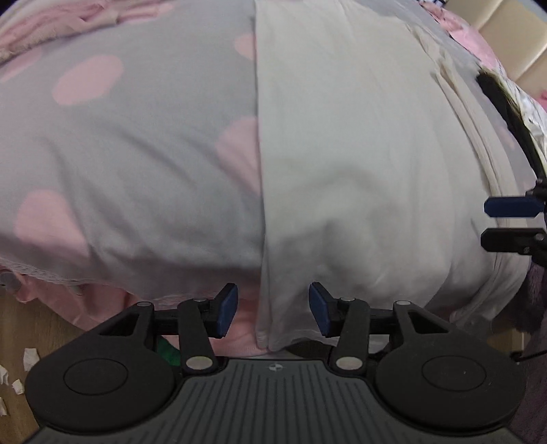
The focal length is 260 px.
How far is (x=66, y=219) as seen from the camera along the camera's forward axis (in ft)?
0.402

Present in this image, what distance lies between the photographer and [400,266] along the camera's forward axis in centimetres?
16.1

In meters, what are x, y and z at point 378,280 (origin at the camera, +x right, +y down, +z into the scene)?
(0.069, 0.035, 0.160)

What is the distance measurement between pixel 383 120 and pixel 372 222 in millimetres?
97

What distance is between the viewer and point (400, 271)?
0.528ft

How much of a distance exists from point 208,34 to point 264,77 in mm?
106

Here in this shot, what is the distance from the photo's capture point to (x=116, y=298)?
231mm

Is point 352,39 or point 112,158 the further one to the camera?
point 352,39

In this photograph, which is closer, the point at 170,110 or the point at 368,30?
the point at 170,110

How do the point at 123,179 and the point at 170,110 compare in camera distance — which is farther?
the point at 170,110

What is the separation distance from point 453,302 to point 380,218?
0.505 feet

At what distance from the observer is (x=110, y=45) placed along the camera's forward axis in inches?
6.68

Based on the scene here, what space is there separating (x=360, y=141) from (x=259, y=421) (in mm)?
176

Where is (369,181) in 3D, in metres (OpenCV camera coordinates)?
(0.062, -0.031, 0.159)

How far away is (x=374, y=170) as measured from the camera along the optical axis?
163 mm

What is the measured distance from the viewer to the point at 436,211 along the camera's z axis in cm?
17.2

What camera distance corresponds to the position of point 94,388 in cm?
3.9

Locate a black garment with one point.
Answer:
(495, 92)
